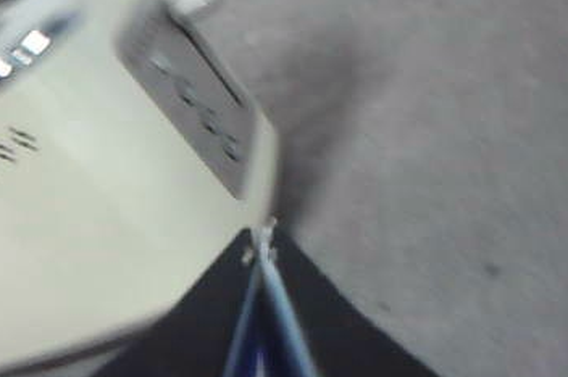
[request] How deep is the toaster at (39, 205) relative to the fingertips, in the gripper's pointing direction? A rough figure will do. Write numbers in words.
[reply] Twenty centimetres
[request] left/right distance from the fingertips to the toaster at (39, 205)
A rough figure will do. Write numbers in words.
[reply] Eleven centimetres left
